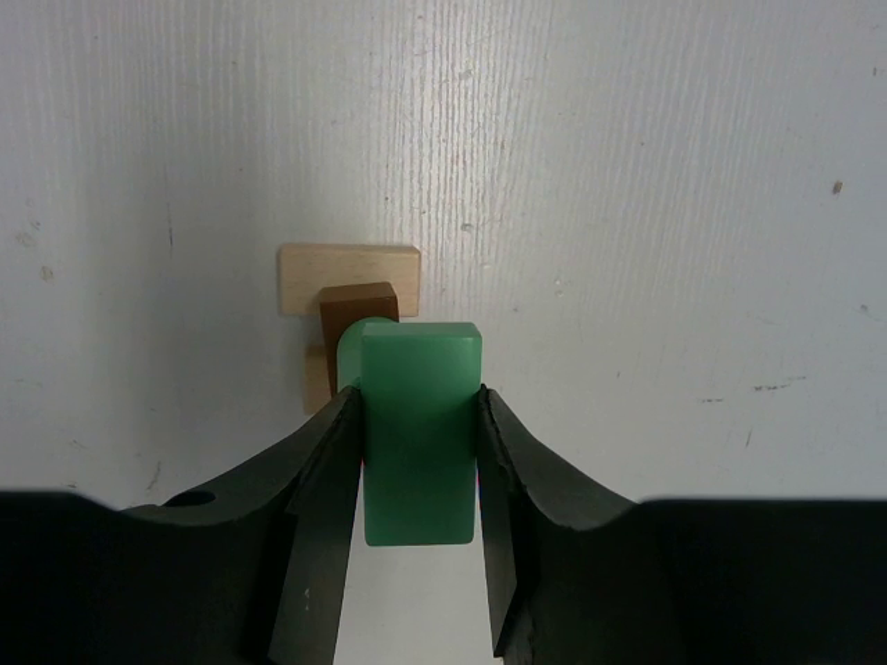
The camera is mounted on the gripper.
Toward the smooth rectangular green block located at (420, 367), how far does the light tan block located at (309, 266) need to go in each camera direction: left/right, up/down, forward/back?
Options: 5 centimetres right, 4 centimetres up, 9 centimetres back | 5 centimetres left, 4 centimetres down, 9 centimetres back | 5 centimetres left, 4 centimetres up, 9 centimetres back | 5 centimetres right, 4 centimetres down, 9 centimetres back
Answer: 5 centimetres right, 4 centimetres down, 9 centimetres back
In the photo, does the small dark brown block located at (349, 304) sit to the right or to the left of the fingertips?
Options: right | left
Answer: left
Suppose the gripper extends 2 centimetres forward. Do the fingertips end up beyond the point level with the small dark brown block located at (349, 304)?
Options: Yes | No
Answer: No
